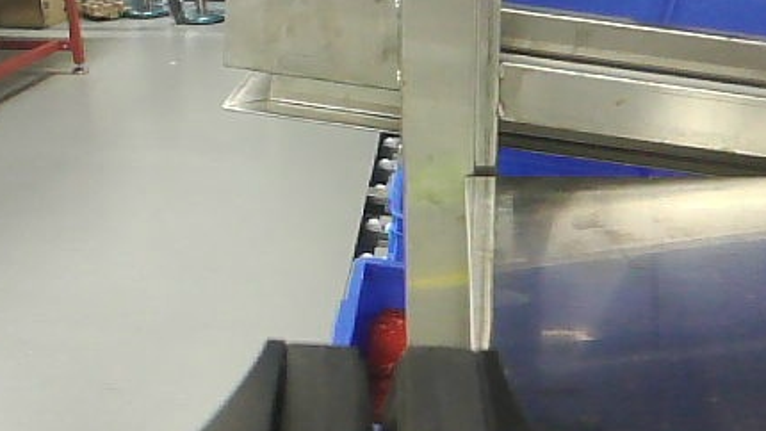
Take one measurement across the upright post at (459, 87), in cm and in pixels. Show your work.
True size ~ 6.1 cm
Edge pixels: (401, 87), (497, 87)
Apparent size = 497 - 401 = 96 px
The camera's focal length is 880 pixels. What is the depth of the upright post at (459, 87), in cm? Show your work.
Distance = focal length * true size / apparent size = 880 * 6.1 / 96 = 55.9 cm
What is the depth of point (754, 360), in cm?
38.2
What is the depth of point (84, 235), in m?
2.254
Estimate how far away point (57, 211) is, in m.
2.390
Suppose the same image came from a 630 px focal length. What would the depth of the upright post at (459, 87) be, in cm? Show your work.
Distance = focal length * true size / apparent size = 630 * 6.1 / 96 = 40.0 cm
